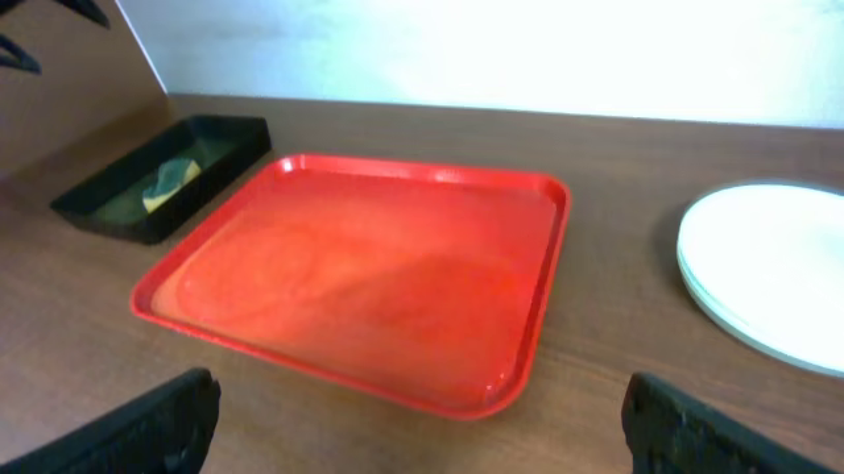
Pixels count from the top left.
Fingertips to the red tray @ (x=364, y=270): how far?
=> 347 millimetres.
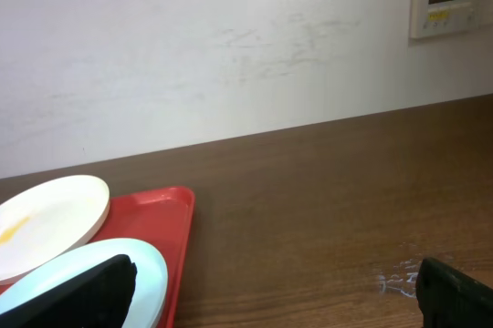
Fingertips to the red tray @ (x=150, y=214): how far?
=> 375 millimetres.
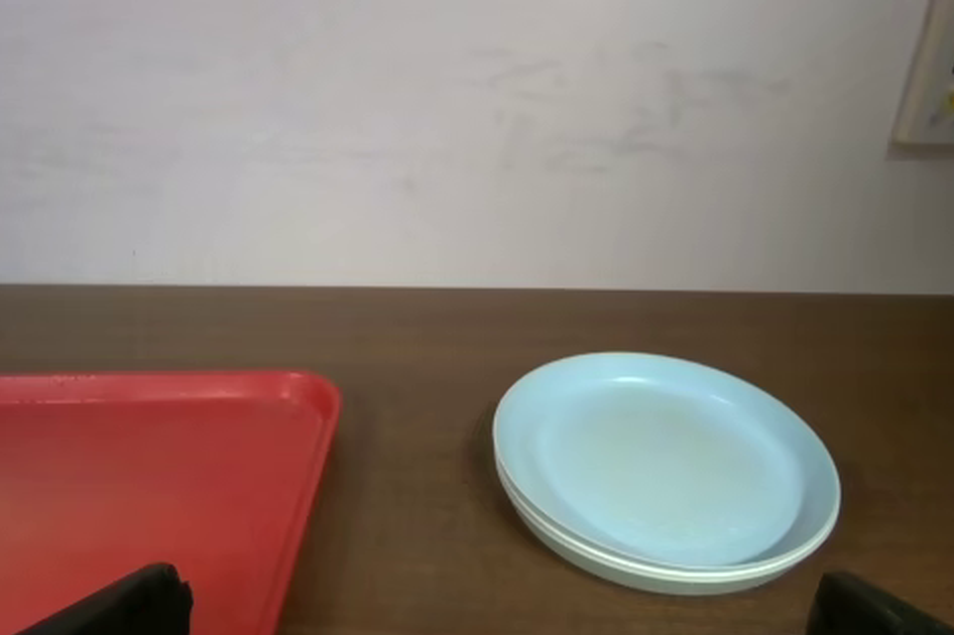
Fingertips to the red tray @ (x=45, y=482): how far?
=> 383 millimetres.
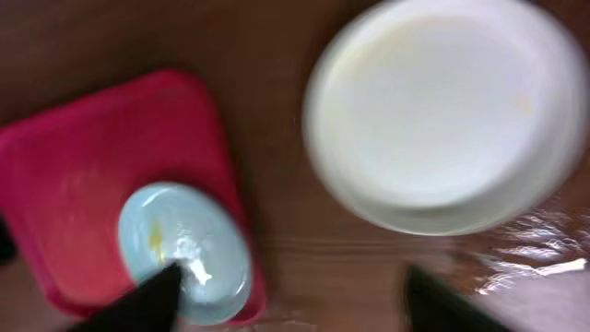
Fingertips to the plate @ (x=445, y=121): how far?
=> 206 millimetres.
